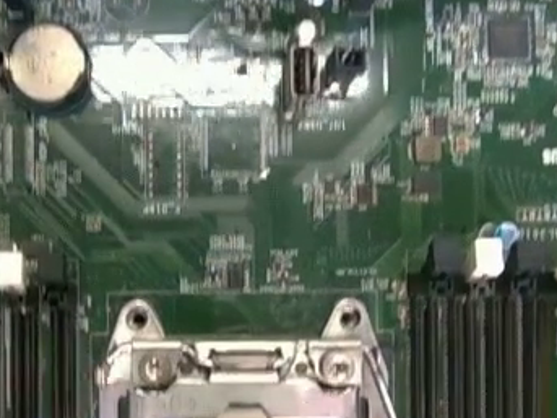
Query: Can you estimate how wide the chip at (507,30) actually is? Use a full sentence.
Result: The estimated width of the chip at (507,30) is 0.011 metres.
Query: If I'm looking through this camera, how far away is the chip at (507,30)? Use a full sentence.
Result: From the lens, the chip at (507,30) is about 0.172 metres away.
